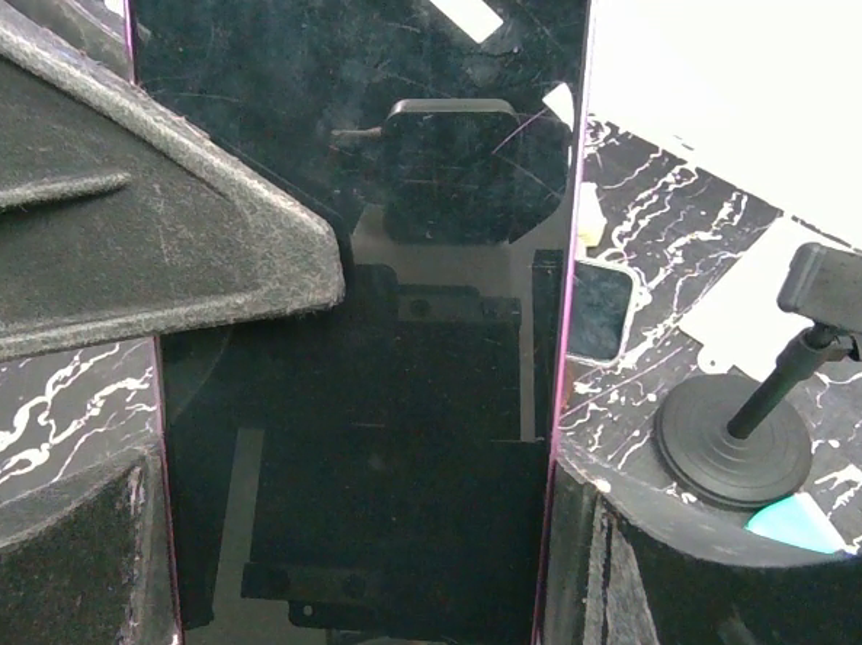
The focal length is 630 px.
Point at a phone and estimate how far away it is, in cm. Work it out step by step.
Position in the image: (359, 414)
Opposite edges: (160, 348), (561, 348)
Apparent span = 561 − 160 = 401 px
Real span ≈ 6.8 cm
Depth = focal length × real span / apparent span = 630 × 6.8 / 401 = 10.7 cm
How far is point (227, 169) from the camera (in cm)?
9.1
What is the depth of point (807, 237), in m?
0.581
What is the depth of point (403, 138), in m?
0.096
